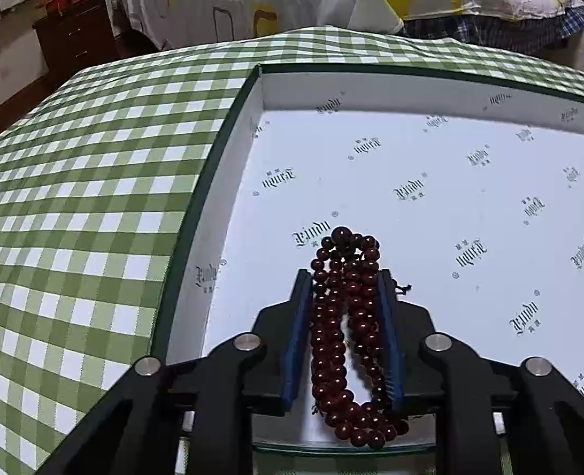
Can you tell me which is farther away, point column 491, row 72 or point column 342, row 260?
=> point column 491, row 72
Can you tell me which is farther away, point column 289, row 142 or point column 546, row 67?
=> point column 546, row 67
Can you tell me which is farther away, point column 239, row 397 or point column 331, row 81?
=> point column 331, row 81
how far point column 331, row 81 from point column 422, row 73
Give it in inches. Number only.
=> 2.5
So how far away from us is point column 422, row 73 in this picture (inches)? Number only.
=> 7.4
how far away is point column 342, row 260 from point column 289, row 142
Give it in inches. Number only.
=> 4.0
